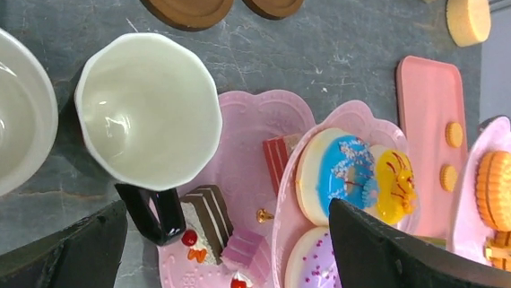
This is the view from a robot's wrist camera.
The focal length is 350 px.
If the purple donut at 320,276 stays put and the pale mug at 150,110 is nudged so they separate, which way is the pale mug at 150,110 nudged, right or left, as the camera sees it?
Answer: left
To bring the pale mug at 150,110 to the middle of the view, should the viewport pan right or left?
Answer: left
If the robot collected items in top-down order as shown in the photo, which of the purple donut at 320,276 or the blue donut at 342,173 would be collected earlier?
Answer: the blue donut
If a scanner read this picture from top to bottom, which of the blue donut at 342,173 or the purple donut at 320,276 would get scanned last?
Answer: the purple donut
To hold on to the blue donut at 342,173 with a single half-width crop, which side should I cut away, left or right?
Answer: left
